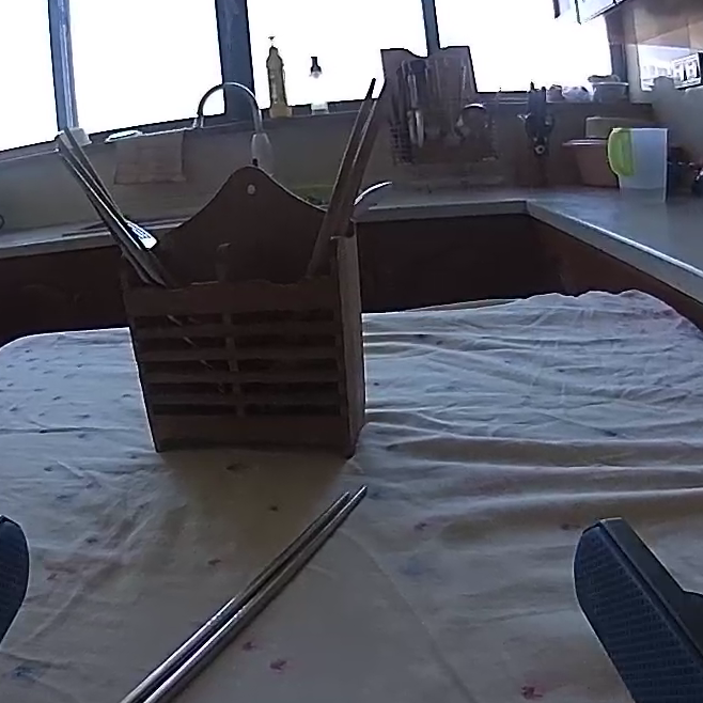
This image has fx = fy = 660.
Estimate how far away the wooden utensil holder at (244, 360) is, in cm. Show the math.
Real size ≈ 18.9 cm
Edge pixels: (237, 171), (247, 446)
Size in the image = √((247 - 237)² + (446 - 171)²) = 275 px
Depth = focal length · real size / size in the image = 660 · 18.9 / 275 = 45.4 cm
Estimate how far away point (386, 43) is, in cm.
201.3
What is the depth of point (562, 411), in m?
0.436
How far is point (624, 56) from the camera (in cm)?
187.7
